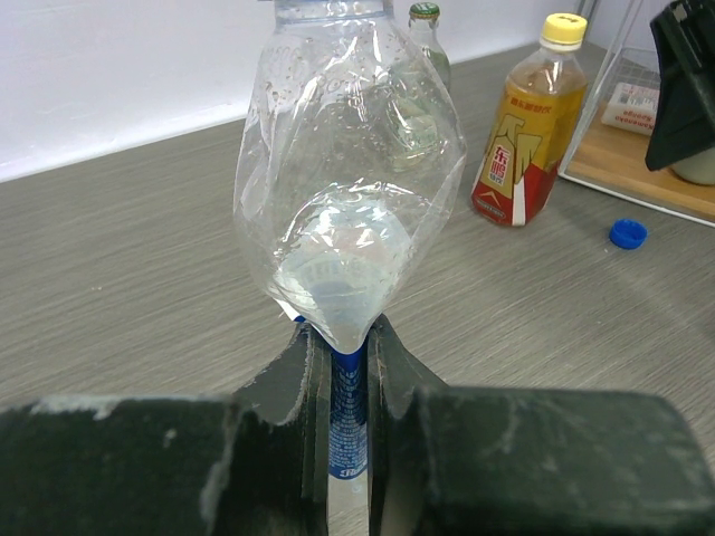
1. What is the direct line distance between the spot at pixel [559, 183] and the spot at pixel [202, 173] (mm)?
408 millimetres
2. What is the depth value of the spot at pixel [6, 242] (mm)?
435 millimetres
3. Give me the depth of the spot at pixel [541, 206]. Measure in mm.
433 millimetres
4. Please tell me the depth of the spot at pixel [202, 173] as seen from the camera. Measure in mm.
509 millimetres
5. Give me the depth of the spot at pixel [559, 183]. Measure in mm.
491 millimetres
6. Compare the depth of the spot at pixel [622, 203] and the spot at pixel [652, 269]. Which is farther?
the spot at pixel [622, 203]
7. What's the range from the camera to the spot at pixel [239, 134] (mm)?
563 millimetres
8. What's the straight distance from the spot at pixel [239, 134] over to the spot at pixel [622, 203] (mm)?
459 millimetres
